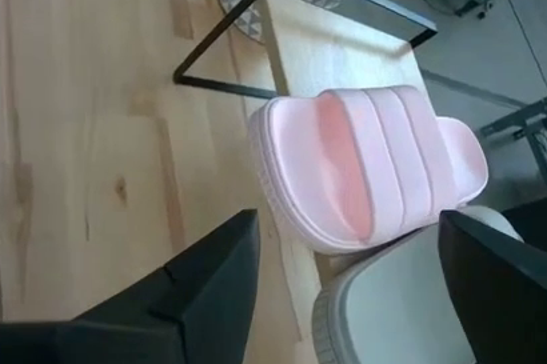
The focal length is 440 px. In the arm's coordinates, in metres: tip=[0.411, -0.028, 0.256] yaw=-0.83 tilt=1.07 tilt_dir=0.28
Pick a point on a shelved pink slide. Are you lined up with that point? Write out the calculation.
Shelved pink slide: pixel (362, 170)
Going straight down, the gripper lands at: (76, 342)
Offset right in the picture ≈ 0.085 m
Offset up in the picture ≈ 0.081 m
Picture right, in the arm's axes = (cos(yaw), sin(yaw)) = (cos(-0.83), sin(-0.83)) = (0.675, -0.738)
Picture up, in the arm's axes = (-sin(yaw), cos(yaw)) = (0.738, 0.675)
Move = offset right × picture right + offset up × picture up = 0.085 × (0.675, -0.738) + 0.081 × (0.738, 0.675) = (0.117, -0.008) m
Goal = tip + move = (0.411, -0.028) + (0.117, -0.008) = (0.528, -0.036) m
Length of the move = √(0.117² + (-0.008)²) = 0.117 m
Lined up (within 0.02 m)? 0.117 ≥ 0.02, so no
